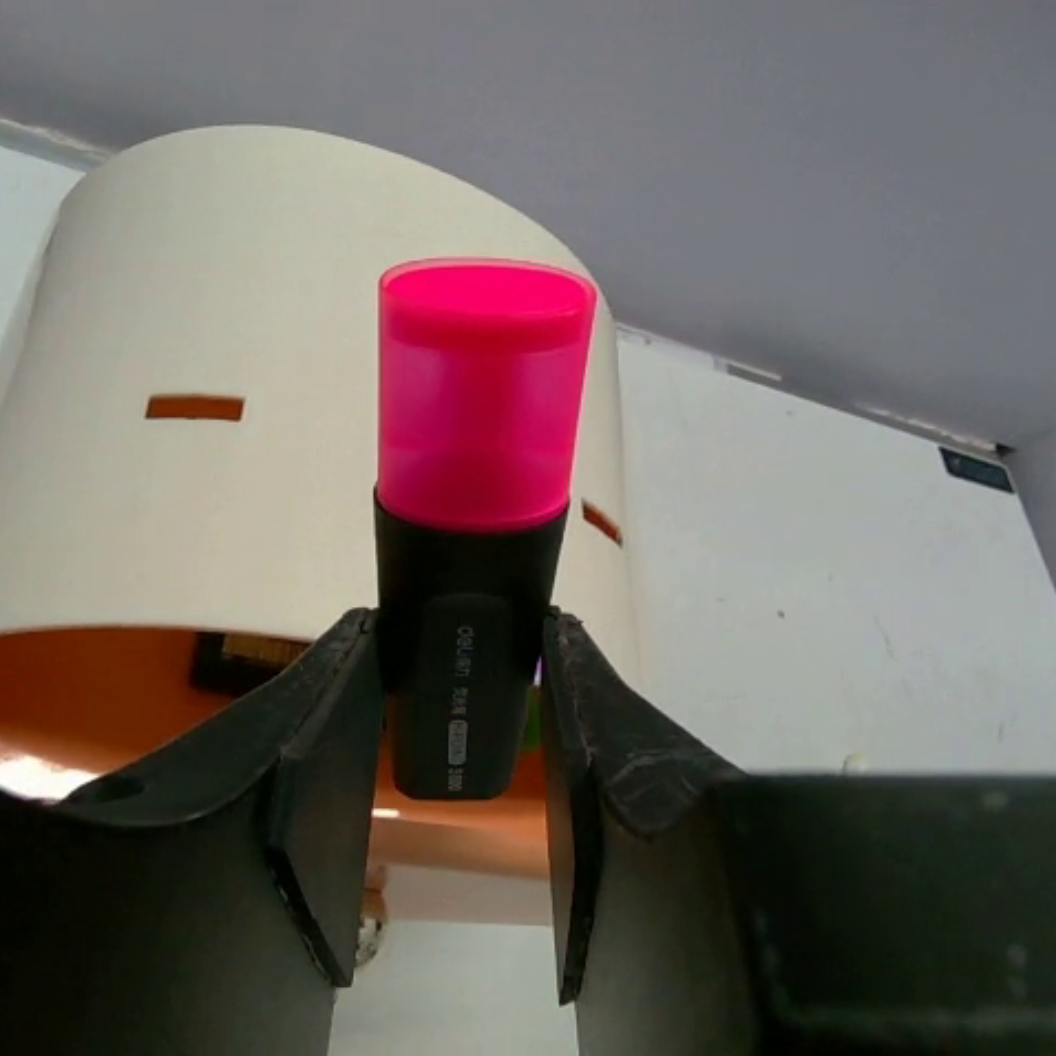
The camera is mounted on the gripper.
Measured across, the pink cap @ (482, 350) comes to 2.6 centimeters.
